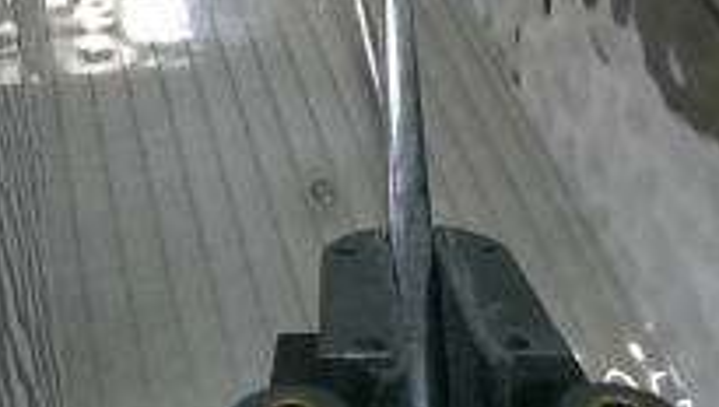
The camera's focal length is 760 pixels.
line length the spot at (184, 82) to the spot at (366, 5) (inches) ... 2.8
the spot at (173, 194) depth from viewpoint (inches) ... 8.1
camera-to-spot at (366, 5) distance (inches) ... 10.3
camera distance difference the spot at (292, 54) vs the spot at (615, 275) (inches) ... 1.3
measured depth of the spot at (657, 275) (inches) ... 8.5
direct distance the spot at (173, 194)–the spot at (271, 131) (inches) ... 1.4
